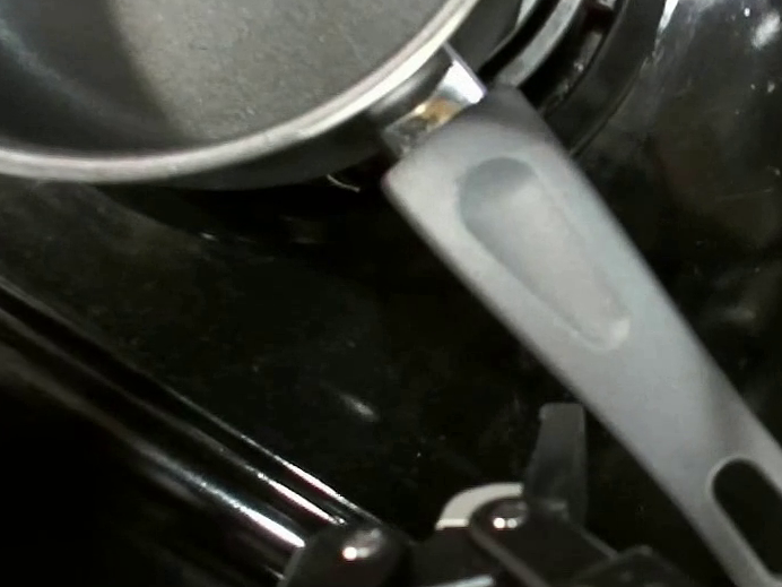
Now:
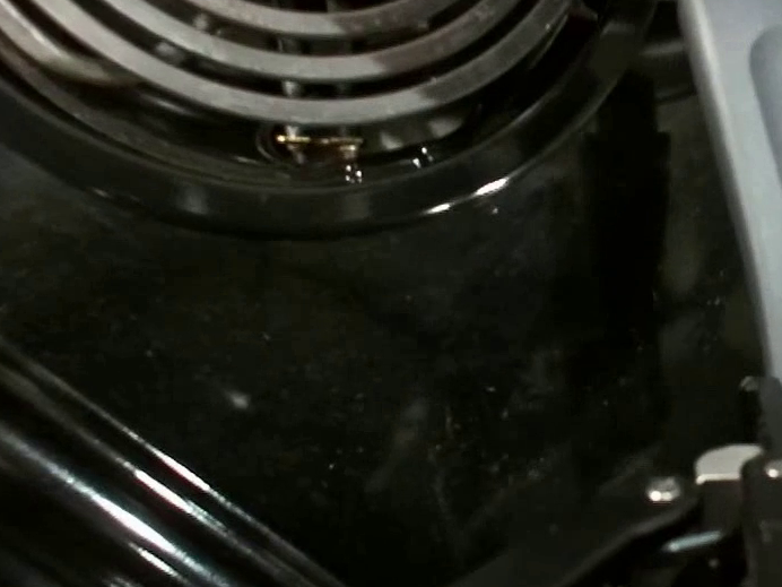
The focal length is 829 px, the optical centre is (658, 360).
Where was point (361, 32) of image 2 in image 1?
hidden
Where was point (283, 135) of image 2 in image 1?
hidden
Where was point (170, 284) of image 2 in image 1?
[265, 306]
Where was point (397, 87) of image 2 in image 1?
hidden
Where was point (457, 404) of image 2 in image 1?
[523, 388]
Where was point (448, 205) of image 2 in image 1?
hidden
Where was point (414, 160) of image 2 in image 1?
hidden
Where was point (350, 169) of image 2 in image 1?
hidden
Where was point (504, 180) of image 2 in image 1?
hidden
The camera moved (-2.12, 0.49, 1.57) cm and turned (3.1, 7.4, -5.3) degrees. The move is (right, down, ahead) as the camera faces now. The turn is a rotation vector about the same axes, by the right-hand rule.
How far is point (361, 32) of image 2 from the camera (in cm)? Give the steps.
Match in image 1: hidden, so can't triangulate
Depth ~ 23.3 cm
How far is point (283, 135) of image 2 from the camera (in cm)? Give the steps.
Match in image 1: hidden, so can't triangulate
Depth ~ 24.0 cm
